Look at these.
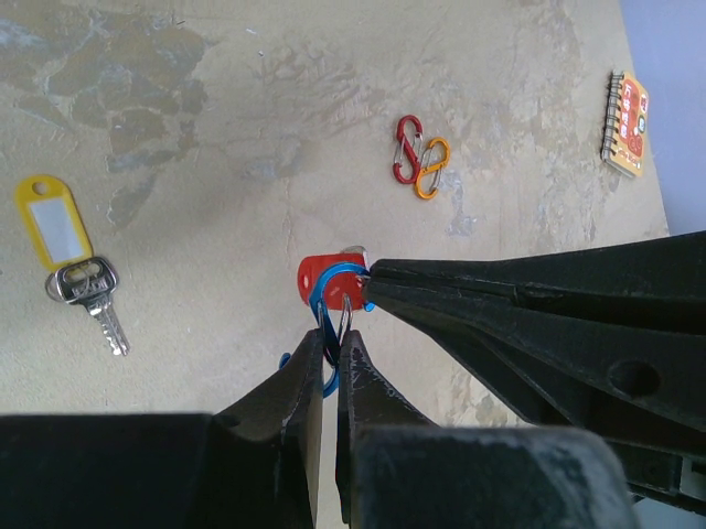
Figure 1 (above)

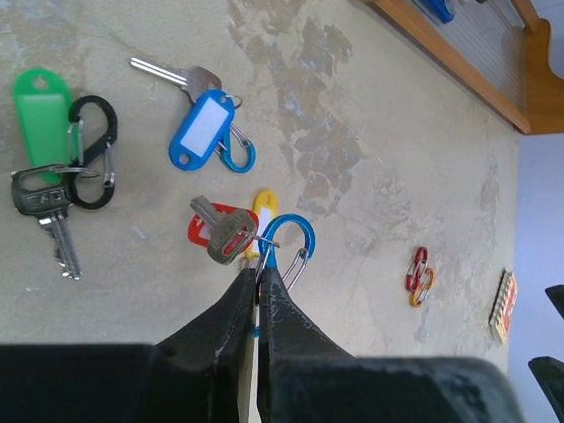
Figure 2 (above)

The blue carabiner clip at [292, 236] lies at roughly 28cm from the camera.
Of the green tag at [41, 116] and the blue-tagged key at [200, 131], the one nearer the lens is the green tag.
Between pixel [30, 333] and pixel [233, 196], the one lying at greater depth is pixel [233, 196].
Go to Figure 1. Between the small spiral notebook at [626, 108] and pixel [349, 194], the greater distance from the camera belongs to the small spiral notebook at [626, 108].
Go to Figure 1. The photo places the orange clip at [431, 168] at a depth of 33cm.
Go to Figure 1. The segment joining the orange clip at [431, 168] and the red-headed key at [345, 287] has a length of 21cm.
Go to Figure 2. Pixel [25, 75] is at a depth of 16cm.
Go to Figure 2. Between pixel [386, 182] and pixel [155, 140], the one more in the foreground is pixel [155, 140].
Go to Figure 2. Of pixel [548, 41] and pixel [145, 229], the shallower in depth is pixel [145, 229].
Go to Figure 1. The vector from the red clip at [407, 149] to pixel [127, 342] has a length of 22cm.
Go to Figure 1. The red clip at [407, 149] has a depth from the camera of 32cm.
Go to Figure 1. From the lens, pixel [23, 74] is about 20cm away.
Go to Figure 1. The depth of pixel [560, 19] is 43cm.
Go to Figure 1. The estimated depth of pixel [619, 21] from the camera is 49cm.
